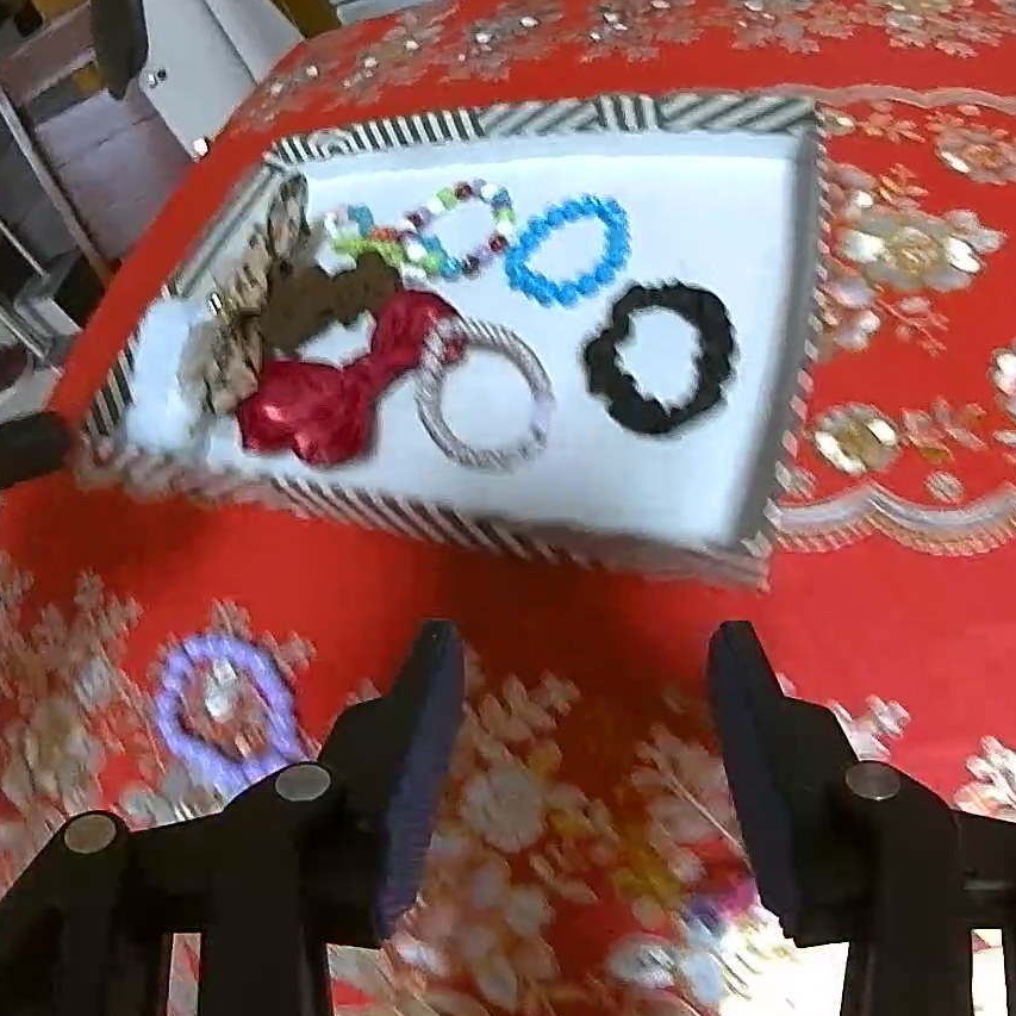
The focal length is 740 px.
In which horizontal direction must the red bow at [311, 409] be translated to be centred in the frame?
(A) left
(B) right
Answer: B
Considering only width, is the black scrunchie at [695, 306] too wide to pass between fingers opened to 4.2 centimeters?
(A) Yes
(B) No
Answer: A
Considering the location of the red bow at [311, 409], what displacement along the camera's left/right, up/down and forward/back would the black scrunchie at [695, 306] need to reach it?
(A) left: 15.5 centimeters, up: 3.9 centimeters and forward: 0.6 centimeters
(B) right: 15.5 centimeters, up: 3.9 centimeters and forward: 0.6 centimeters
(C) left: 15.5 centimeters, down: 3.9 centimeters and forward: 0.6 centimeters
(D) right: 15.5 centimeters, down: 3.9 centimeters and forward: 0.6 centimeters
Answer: C
